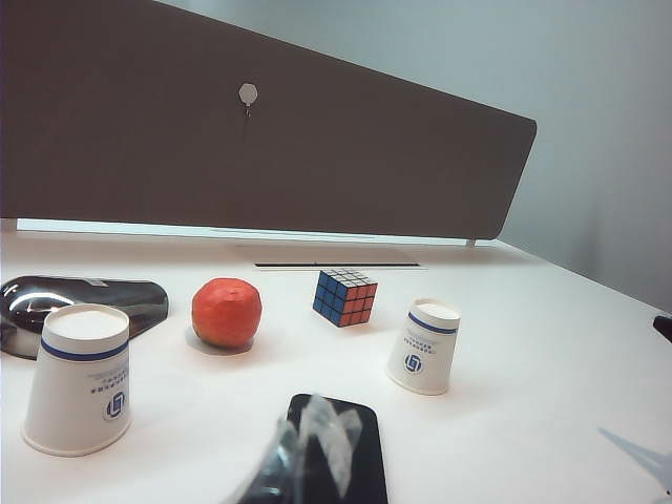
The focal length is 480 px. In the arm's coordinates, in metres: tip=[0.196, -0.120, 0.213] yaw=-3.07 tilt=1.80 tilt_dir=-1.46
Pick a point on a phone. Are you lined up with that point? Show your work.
Phone: at (368, 449)
Spot straight below the gripper: below the image
Offset right in the image: about 0.060 m
Offset up in the image: about 0.252 m
Image right, in the arm's axes = (cos(yaw), sin(yaw)) = (cos(-3.07), sin(-3.07)) = (-0.997, -0.072)
Image up, in the arm's axes = (-sin(yaw), cos(yaw)) = (0.072, -0.997)
Move = offset right * image right + offset up * image up = 0.060 * (-0.997, -0.072) + 0.252 * (0.072, -0.997) = (-0.042, -0.256) m
Target = tip + move = (0.196, -0.120) + (-0.042, -0.256) = (0.154, -0.376) m
Distance to move = sqrt((-0.042)^2 + (-0.256)^2) = 0.259 m
Lined up (within 0.02 m)? 0.259 >= 0.02, so no
